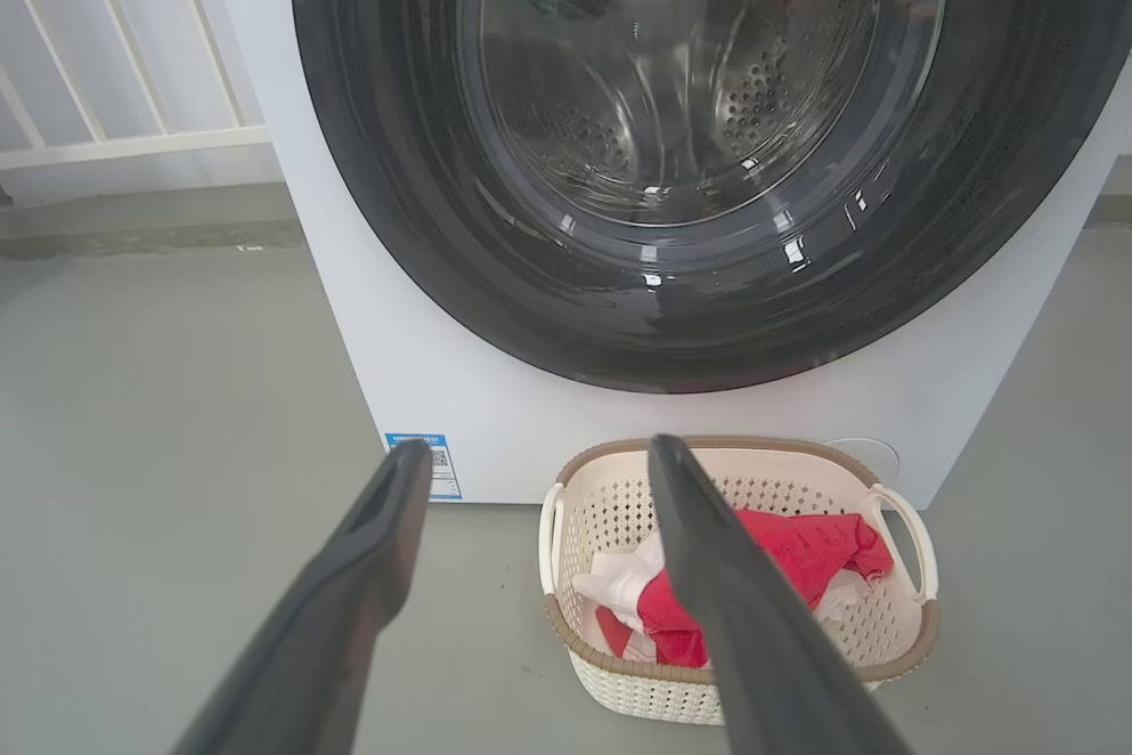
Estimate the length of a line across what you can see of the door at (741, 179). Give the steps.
Actual size ≈ 47.6 cm
Endpoints: (344, 179), (1058, 179)
Size in pixels = 1058 - 344 = 714 px
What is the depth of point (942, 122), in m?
0.344
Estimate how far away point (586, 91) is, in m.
0.416
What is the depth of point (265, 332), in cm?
111.0
